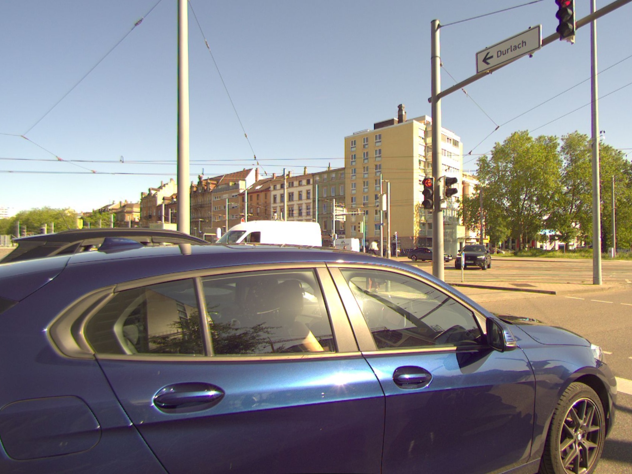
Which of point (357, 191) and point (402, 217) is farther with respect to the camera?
point (357, 191)

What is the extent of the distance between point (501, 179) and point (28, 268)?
2791 inches

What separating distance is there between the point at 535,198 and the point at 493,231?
9513mm

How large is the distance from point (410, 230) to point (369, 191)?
1136 cm

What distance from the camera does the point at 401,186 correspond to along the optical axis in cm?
6874

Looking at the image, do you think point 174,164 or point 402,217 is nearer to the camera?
point 174,164

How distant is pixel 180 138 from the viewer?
28.5 feet

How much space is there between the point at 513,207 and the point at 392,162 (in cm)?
2578

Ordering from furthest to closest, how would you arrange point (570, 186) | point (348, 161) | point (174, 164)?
point (348, 161), point (570, 186), point (174, 164)

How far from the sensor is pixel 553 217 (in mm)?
61561

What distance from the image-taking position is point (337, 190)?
260 feet

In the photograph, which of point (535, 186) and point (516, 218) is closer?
point (535, 186)

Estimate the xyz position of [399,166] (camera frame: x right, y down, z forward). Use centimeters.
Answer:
(1495, -1213, 6904)

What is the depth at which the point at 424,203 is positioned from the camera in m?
10.3

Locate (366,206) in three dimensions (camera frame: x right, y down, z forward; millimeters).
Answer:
(9756, -5536, 74091)

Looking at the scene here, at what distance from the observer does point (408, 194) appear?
67780 mm

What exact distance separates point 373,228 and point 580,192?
110 feet

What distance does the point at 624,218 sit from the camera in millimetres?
60935

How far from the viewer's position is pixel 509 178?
204 ft

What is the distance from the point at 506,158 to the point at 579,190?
45.9 feet

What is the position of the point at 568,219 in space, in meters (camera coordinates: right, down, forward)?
(43.25, -2.78, 64.77)

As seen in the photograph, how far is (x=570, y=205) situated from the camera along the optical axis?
205ft

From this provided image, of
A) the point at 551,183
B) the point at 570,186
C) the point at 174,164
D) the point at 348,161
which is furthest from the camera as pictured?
the point at 348,161
